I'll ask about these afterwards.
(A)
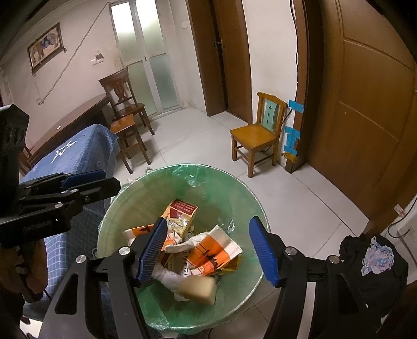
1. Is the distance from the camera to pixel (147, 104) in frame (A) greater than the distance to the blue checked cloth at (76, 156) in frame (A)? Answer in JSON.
{"answer": true}
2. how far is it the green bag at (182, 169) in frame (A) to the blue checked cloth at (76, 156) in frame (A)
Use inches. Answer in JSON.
{"answer_in": 14.1}
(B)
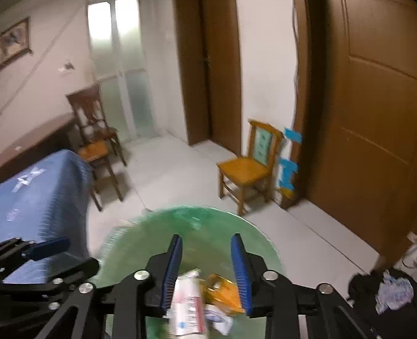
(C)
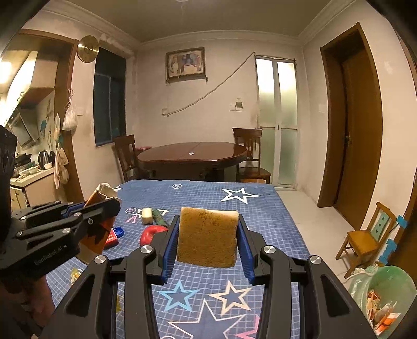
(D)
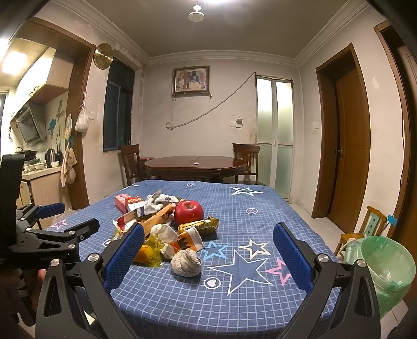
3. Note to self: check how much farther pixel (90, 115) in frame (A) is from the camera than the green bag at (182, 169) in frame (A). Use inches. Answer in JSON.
{"answer_in": 27.3}
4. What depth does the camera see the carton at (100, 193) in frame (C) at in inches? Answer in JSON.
{"answer_in": 6.1}
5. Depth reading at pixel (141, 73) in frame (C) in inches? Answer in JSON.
{"answer_in": 77.0}
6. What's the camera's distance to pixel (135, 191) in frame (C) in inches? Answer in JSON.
{"answer_in": 24.7}
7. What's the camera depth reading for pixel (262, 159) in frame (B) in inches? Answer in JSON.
{"answer_in": 50.8}
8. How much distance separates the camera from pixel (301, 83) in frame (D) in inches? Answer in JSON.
{"answer_in": 80.2}
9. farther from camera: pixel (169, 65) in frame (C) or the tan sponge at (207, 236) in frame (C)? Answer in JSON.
{"answer": "pixel (169, 65) in frame (C)"}
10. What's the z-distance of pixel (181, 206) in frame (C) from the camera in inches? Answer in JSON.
{"answer_in": 20.1}
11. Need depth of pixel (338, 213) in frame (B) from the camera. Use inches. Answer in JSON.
{"answer_in": 44.3}
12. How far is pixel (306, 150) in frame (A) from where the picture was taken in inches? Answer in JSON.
{"answer_in": 44.7}
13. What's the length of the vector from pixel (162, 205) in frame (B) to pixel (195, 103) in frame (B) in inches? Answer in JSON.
{"answer_in": 46.2}
